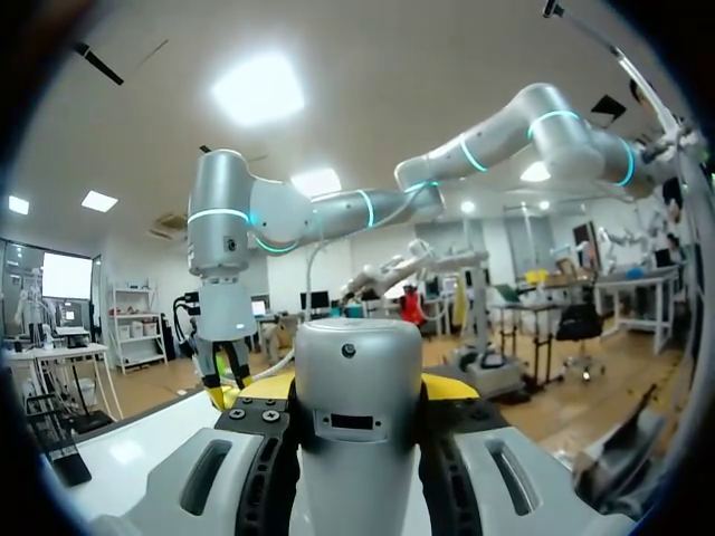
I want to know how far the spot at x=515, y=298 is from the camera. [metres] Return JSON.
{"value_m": 1.827}
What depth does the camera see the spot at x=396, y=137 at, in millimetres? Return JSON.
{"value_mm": 2318}
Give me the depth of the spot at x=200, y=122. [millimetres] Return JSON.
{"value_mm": 1433}
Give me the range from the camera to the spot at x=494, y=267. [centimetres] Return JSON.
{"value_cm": 456.6}
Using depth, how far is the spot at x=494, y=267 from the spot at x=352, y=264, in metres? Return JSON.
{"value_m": 3.064}
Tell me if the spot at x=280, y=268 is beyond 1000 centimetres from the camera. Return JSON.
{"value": false}
